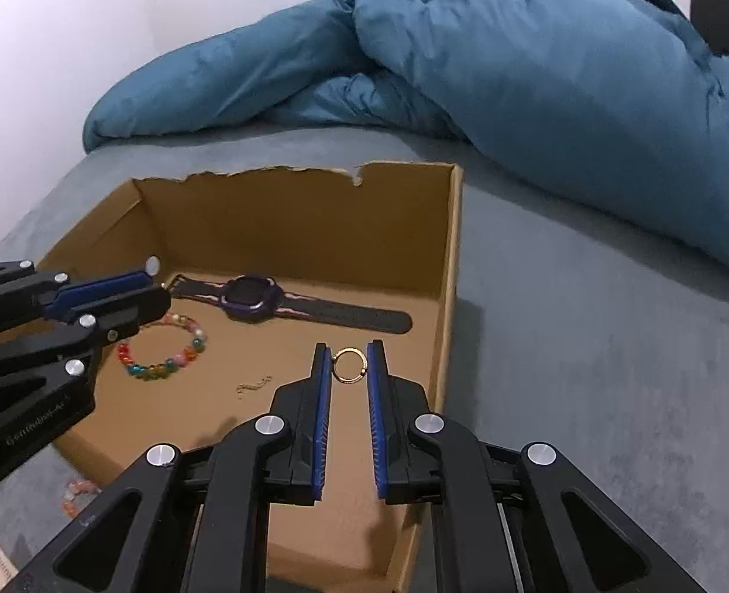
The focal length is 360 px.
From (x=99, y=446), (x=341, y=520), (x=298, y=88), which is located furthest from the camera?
(x=298, y=88)

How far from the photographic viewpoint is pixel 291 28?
1.530ft

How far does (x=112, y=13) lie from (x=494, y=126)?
211.8 centimetres

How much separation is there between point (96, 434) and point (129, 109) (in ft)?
2.40

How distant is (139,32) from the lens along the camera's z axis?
1.33 m

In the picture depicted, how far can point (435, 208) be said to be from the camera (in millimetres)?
228

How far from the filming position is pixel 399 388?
0.10 meters

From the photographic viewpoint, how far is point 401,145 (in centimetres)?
48.9

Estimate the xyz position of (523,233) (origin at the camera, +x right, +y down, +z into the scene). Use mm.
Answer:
(155, -59, 323)

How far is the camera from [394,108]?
1.620 feet

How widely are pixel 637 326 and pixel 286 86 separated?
61.3cm

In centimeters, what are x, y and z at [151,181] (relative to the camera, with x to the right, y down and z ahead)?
(-19.3, -10.1, 27.3)

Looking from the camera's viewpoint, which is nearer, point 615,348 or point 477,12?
point 615,348

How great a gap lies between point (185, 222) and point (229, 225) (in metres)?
0.05

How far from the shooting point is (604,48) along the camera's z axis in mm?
193

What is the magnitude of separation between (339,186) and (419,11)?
255mm

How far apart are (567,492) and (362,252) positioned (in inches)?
9.04

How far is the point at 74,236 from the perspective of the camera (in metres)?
0.23

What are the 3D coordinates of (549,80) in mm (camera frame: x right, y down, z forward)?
(160, -179, 237)

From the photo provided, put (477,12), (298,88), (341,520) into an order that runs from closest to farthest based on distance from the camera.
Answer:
(341,520) < (477,12) < (298,88)

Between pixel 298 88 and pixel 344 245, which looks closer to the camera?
pixel 344 245

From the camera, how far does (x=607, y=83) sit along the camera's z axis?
203 mm

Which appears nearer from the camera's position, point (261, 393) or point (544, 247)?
point (261, 393)
